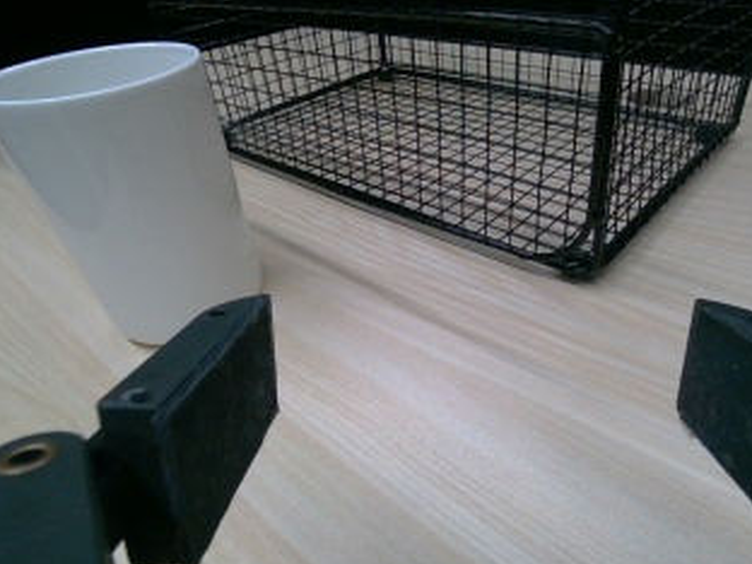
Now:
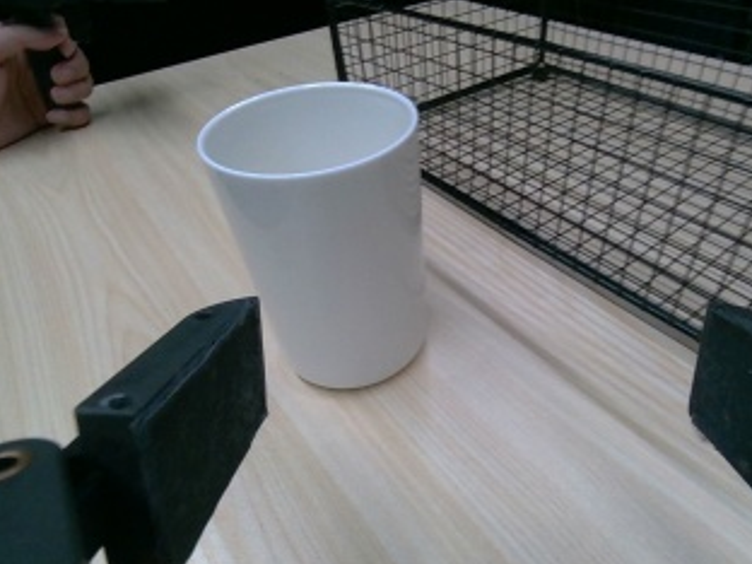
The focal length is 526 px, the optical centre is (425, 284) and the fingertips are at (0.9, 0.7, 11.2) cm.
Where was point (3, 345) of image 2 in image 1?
out of view
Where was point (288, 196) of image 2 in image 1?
[64, 125]
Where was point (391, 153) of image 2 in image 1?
[171, 78]
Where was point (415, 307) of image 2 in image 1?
[236, 250]
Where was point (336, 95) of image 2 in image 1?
[125, 56]
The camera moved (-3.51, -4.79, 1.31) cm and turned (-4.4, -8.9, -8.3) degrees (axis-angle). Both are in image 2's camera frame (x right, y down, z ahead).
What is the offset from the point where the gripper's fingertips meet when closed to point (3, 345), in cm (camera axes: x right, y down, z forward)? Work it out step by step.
Match in image 1: out of view, so can't triangulate
Depth ~ 24.8 cm
Right of the camera ~ -20.1 cm
Down from the camera ~ 3.0 cm
Offset = (right, down, depth) - fingertips = (-20.1, 3.0, 24.8) - (0.9, 0.7, 11.2) = (-21.0, 2.3, 13.6) cm
Between the fingers? no
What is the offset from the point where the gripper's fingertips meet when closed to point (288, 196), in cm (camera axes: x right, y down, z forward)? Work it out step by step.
Match in image 1: (64, 125)
Lens distortion: small
With the camera's turn undone = (64, 125) rotated by (4.4, 8.9, 8.3) degrees = (192, 53)
Parallax in y = 53 - 196 = -143 px
Pixels from centre = 53 - 284 = -231 px
Depth = (focal length * move down - pixels from centre * move ahead) / parallax = (526 * (-4.79) - (-231) * 1.31) / (-143) = (-2519.54 - (-302.61)) / (-143) = -2216.93 / (-143) = 15.5 cm
Right of the camera = (x - centre x) * depth / focal length = (288 - 425) * 15.5 / 526 = -4.0 cm
Down from the camera = (y - centre y) * depth / focal length = (196 - 284) * 15.5 / 526 = -2.6 cm
Offset = (right, down, depth) - fingertips = (-4.0, -2.6, 15.5) - (0.9, 0.7, 11.2) = (-4.9, -3.3, 4.3) cm
Between the fingers? no
